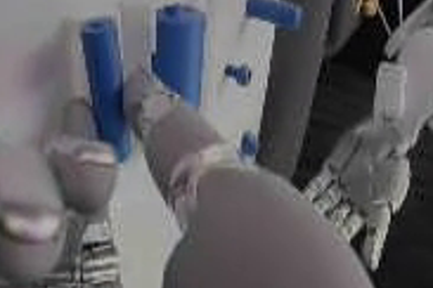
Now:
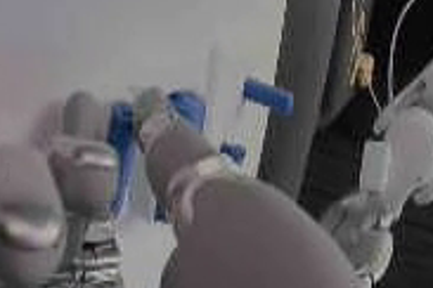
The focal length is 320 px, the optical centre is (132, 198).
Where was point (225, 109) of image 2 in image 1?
[227, 29]
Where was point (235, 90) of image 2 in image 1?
[237, 6]
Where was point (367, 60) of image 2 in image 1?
out of view
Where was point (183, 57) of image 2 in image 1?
out of view
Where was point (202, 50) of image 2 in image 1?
out of view
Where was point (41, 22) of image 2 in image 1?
out of view
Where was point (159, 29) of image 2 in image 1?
out of view
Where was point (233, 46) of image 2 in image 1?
out of view
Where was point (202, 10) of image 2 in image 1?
out of view
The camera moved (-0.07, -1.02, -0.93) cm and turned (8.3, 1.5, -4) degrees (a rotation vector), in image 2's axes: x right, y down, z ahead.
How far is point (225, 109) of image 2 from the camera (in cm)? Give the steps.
Same point in image 1: (227, 29)
Lens distortion: too large to triangulate
Depth by eye ≈ 25.6 cm
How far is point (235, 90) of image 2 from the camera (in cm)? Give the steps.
Same point in image 1: (237, 6)
Lens distortion: too large to triangulate
Depth by eye ≈ 26.1 cm
